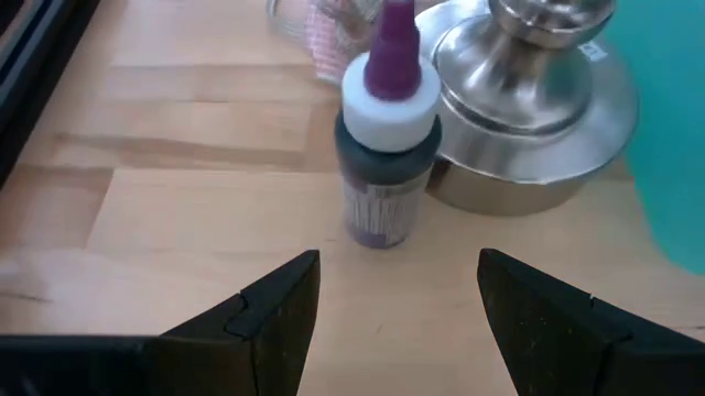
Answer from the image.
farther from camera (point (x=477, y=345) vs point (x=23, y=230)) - point (x=23, y=230)
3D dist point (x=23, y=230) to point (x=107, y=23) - 153 mm
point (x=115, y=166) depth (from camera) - 194 mm
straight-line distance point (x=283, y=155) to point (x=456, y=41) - 107 mm
